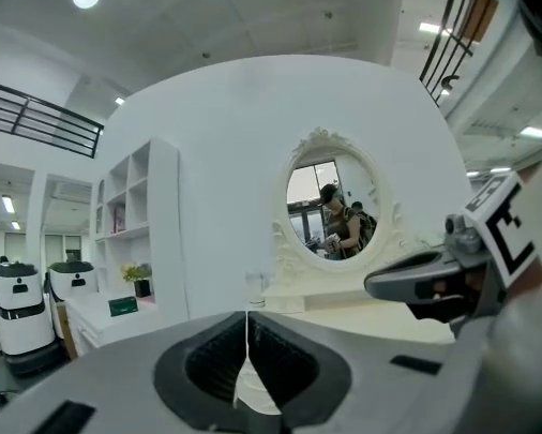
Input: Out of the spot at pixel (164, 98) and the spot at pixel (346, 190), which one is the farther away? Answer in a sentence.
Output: The spot at pixel (164, 98) sits farther back.
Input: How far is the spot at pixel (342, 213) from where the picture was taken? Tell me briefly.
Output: Approximately 78.7 cm.
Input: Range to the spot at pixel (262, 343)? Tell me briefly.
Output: Depth: 7.8 cm.
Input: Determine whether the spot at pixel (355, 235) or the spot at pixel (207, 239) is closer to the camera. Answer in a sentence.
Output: I'd say the spot at pixel (355, 235).
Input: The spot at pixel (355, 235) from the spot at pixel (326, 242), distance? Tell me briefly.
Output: About 14.5 cm, straight-line.
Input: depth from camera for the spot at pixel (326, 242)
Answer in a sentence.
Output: The spot at pixel (326, 242) sits about 78.3 cm away.
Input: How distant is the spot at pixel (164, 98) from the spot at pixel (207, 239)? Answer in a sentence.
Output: I get 173.4 cm.
